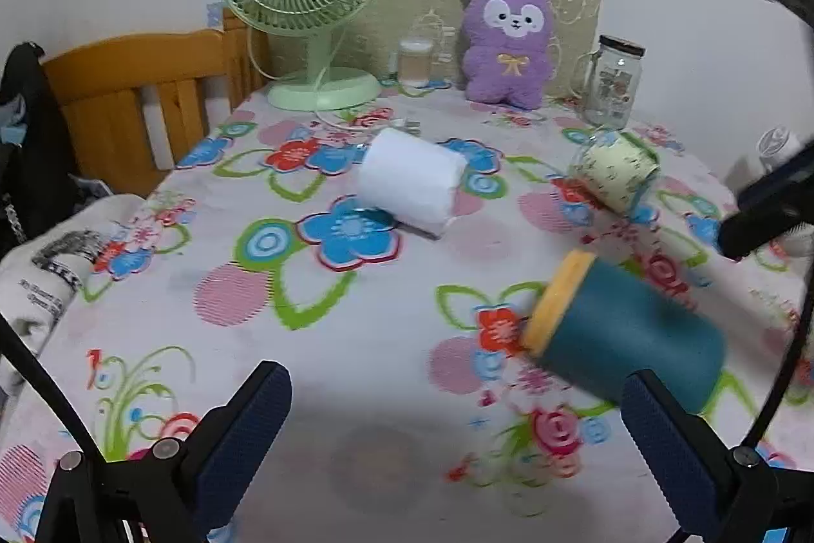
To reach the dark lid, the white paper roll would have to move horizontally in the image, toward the right.
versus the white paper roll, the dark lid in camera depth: farther
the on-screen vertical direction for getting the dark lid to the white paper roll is down
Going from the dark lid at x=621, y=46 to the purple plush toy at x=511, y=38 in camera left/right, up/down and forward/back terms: 15.7 cm to the left, 1.3 cm up and 3.4 cm forward.
